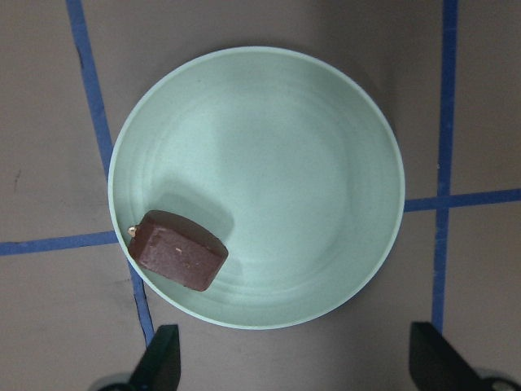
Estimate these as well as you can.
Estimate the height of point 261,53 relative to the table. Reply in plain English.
Relative to the table, the height of point 261,53 is 2.3cm.
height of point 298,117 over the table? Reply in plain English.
Measured up from the table, point 298,117 is at 0.0cm.
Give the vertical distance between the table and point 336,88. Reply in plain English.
Relative to the table, the height of point 336,88 is 1.8cm.
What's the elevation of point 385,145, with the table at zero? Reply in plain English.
Relative to the table, the height of point 385,145 is 2.2cm.
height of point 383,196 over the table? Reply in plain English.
Relative to the table, the height of point 383,196 is 1.7cm.
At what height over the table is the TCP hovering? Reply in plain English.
To bring its tips level with the table, the hand must descend 13.2cm.
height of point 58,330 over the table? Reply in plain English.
Point 58,330 is 0.0cm above the table.
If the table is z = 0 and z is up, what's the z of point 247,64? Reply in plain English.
Point 247,64 is 1.7cm above the table.
